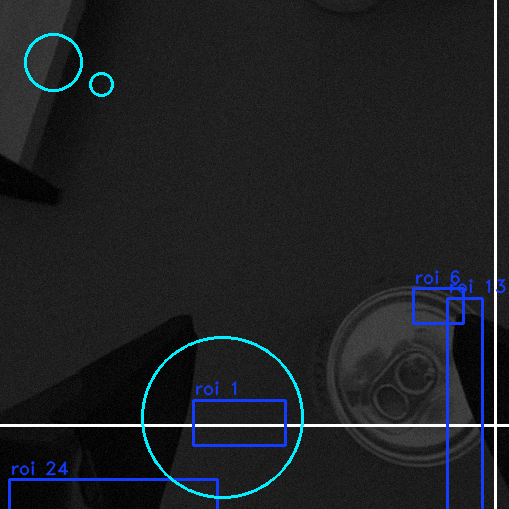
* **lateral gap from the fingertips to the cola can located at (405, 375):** 28 millimetres right.
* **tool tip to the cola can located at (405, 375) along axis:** 24 millimetres.
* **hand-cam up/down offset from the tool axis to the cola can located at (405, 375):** 26 millimetres down.
